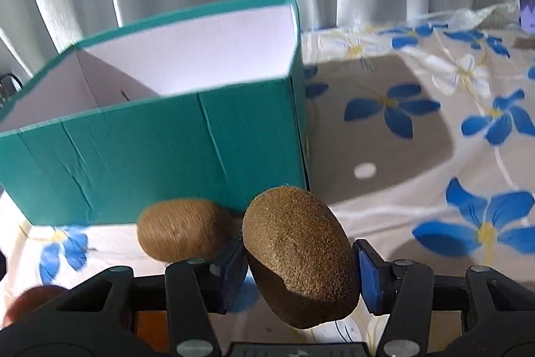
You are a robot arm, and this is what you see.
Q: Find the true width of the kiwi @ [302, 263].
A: 36 mm
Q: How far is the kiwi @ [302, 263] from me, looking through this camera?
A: About 113 mm.
